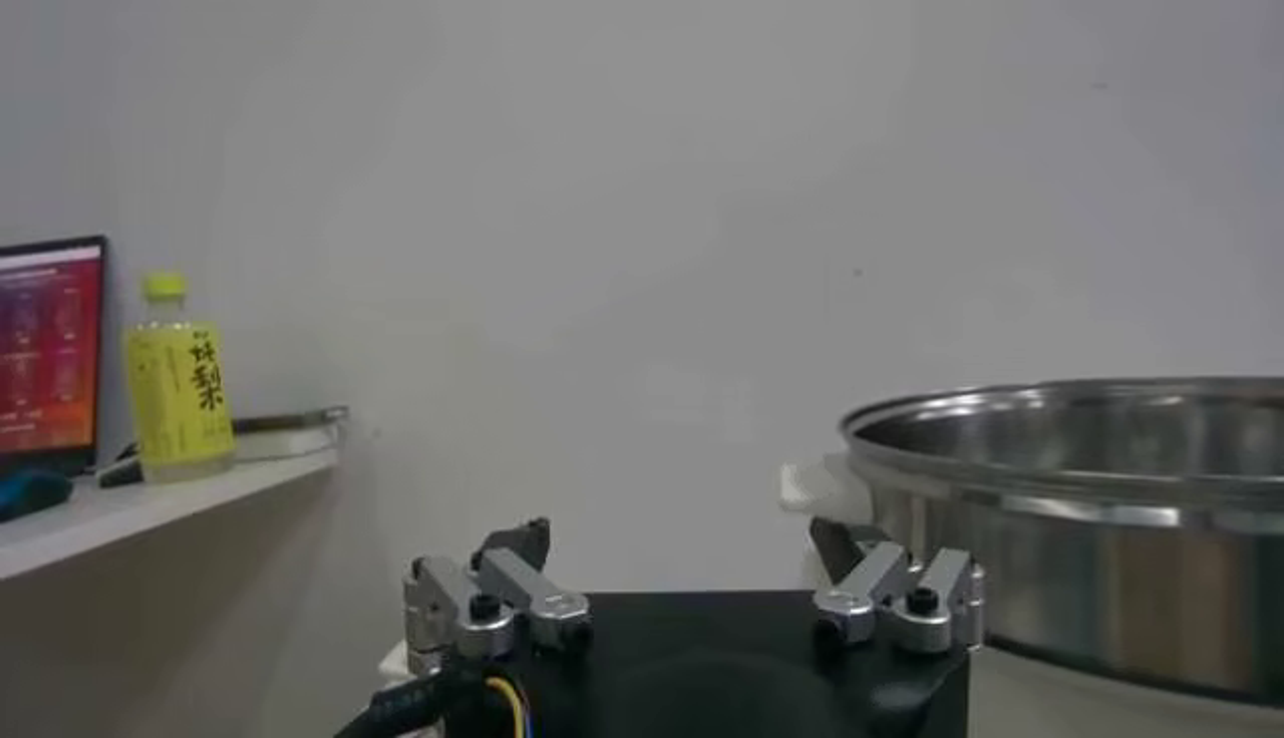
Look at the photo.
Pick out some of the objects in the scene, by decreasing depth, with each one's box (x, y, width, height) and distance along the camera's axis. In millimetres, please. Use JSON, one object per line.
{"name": "laptop", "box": [0, 237, 108, 238], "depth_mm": 654}
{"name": "book", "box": [235, 423, 104, 38], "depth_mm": 584}
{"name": "yellow bottle", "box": [124, 273, 111, 210], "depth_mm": 511}
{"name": "computer mouse", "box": [0, 469, 74, 52], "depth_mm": 444}
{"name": "stainless steel pot", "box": [841, 379, 443, 327], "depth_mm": 220}

